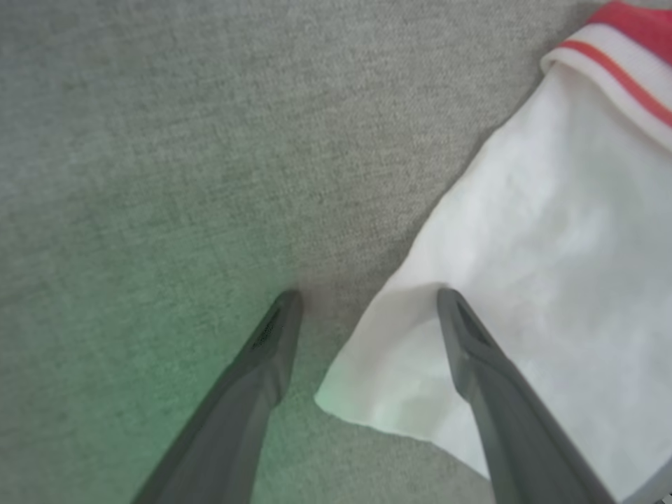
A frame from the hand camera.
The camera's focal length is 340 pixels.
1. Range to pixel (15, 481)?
0.117 m.
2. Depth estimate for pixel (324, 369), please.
It's roughly 0.118 m from the lens.
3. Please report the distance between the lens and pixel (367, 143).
Roughly 0.110 m from the viewpoint.
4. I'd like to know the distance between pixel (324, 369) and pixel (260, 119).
~0.083 m
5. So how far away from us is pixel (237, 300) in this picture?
The depth is 0.113 m.
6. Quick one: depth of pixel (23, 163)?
0.105 m from the camera.
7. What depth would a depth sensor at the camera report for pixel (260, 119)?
Pixel (260, 119) sits about 0.107 m away.
